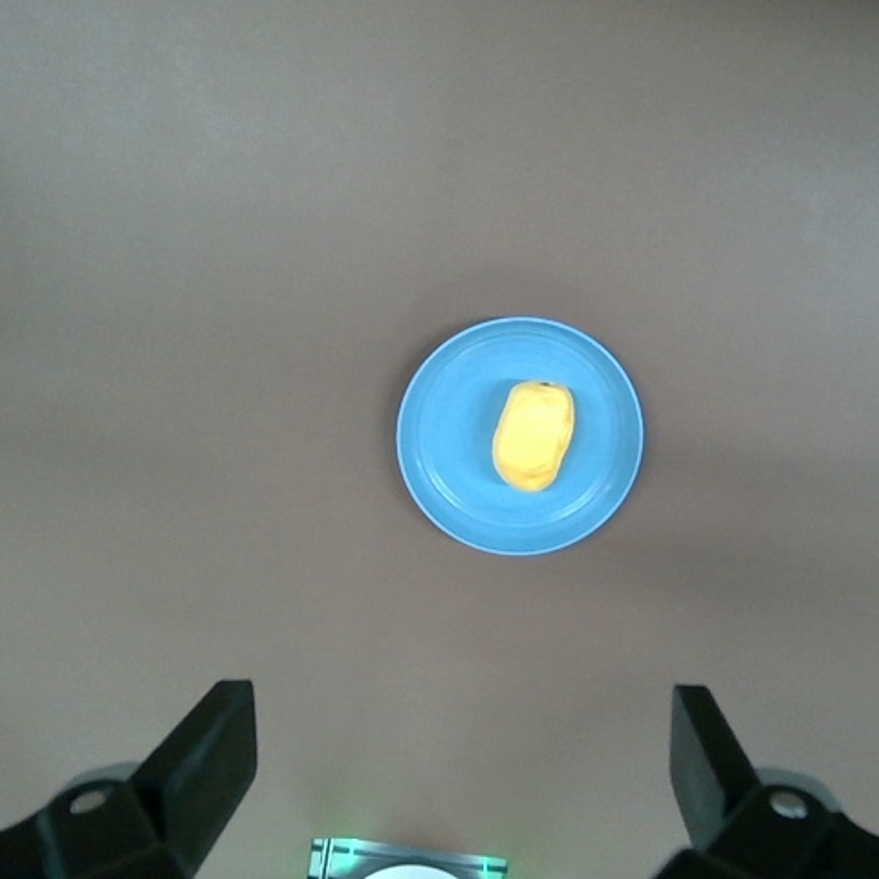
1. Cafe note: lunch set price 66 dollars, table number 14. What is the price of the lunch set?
The lunch set costs 66 dollars.
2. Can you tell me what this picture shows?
A lumpy yellow object sits on a round blue plate on a greyish-brown surface, with two black gripper jaws at the bottom edge.
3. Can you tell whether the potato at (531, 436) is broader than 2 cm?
yes
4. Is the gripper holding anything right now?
No, its two black jaws are apart and nothing is between them.
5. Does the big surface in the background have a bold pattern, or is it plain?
It is a plain greyish-brown with no bold pattern, only soft shadows and lighter patches.
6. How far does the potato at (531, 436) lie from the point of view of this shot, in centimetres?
54.4
